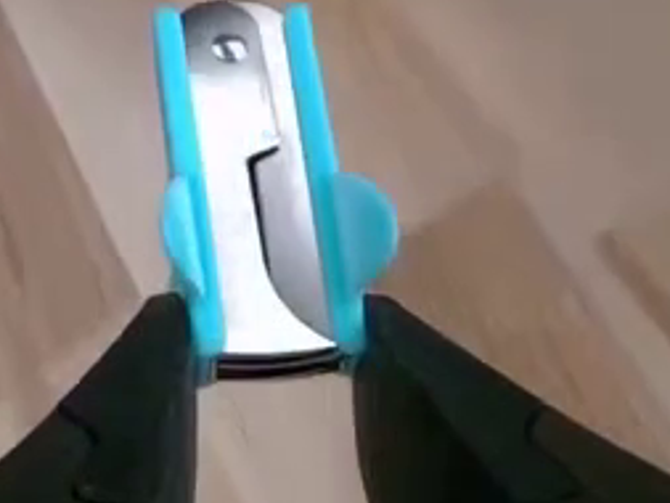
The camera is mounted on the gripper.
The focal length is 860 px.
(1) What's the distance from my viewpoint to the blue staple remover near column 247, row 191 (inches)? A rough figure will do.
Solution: The camera is separated from the blue staple remover near column 247, row 191 by 4 in.
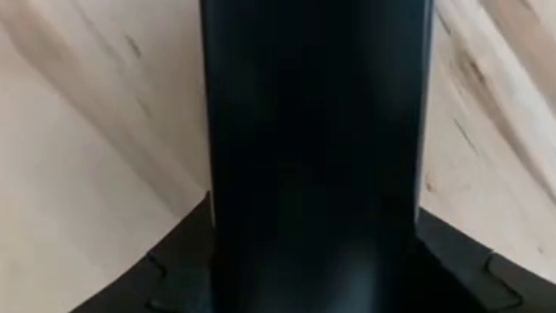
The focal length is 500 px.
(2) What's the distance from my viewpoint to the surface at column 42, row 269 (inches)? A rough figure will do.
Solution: The camera is separated from the surface at column 42, row 269 by 6 in.
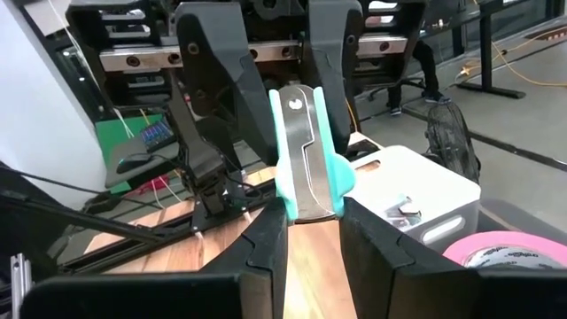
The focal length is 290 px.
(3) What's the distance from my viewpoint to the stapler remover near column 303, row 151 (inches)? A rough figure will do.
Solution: The camera is separated from the stapler remover near column 303, row 151 by 4 in.
